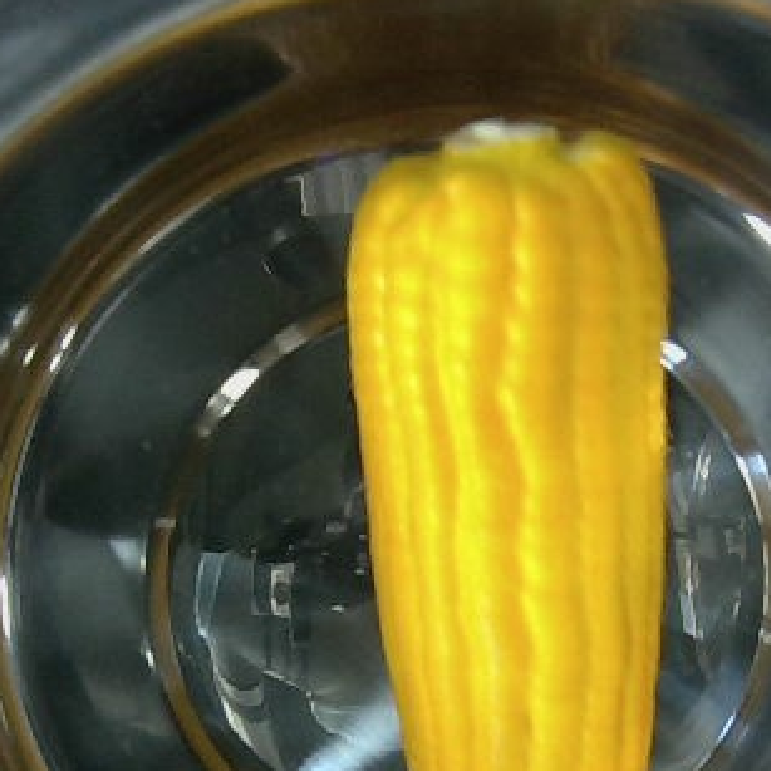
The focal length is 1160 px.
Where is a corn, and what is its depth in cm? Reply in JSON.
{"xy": [506, 277], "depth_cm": 17.1}
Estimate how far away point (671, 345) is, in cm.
24.2
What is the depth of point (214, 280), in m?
0.224
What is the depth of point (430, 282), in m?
0.173
